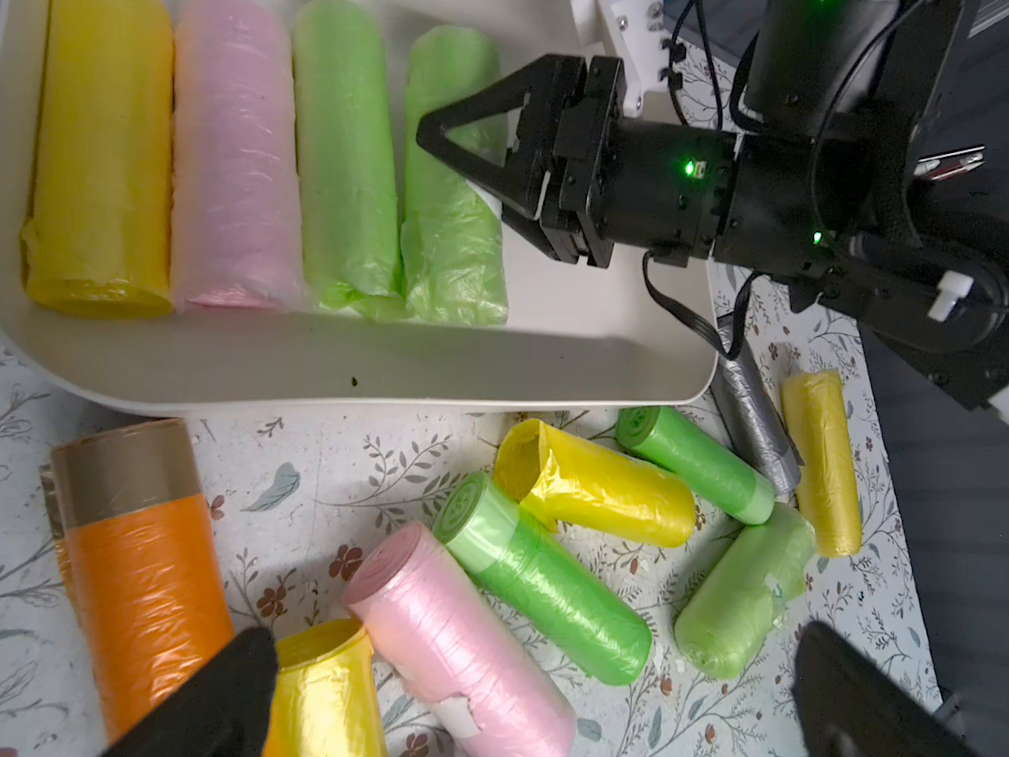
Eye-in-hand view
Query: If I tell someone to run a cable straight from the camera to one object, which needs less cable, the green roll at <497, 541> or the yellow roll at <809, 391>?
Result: the green roll
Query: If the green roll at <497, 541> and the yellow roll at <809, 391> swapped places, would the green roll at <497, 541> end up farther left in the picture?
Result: no
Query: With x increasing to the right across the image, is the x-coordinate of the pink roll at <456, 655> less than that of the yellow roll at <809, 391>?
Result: yes
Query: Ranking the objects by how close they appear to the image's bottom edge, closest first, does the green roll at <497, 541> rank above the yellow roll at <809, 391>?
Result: yes
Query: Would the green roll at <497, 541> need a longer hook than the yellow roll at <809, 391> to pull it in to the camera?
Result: no
